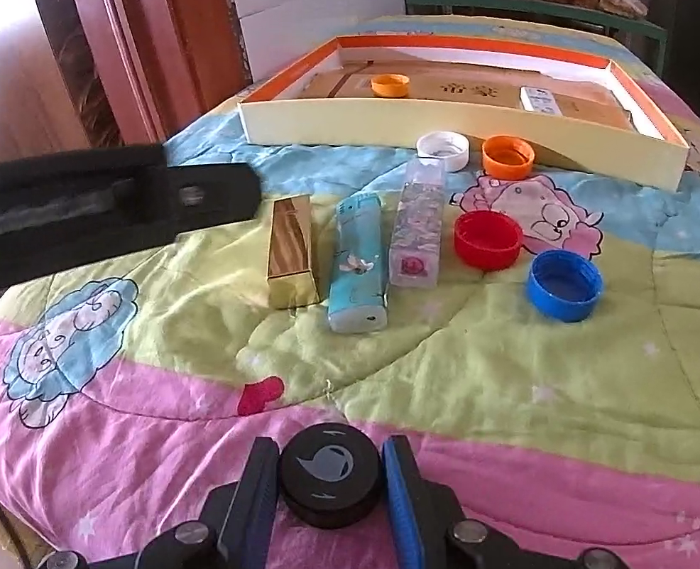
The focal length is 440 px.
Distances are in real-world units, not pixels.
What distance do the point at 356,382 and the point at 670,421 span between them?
4.57 inches

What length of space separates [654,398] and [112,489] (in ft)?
0.641

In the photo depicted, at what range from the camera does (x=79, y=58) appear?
0.413 meters

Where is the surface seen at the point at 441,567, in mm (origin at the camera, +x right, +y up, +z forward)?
(17, -51, 67)

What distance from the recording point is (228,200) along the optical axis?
12.8cm

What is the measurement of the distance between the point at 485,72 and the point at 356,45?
0.475ft

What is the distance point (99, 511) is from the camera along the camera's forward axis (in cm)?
11.5

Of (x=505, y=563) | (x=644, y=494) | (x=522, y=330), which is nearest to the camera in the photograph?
(x=505, y=563)

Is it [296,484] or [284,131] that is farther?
[284,131]

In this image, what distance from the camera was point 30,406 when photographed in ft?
0.491

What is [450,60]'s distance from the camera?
0.419 m

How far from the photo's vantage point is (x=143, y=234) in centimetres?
7.1

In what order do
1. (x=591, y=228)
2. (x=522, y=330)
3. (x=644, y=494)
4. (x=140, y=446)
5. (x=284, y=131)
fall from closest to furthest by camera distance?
1. (x=644, y=494)
2. (x=140, y=446)
3. (x=522, y=330)
4. (x=591, y=228)
5. (x=284, y=131)

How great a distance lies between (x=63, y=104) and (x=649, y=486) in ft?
2.186

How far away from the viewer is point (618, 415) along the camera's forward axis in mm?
124

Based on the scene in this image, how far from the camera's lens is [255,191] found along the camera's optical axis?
136 mm

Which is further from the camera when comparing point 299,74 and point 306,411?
point 299,74

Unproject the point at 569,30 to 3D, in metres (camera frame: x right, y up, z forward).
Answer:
(0.426, 0.508, 0.670)

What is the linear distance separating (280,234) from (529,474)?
138 millimetres

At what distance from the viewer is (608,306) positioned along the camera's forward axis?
0.159 metres

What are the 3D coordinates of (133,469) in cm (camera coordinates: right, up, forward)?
(-7.5, -6.2, 12.7)

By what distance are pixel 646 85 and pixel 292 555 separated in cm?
58.7

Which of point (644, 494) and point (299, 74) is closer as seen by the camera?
point (644, 494)
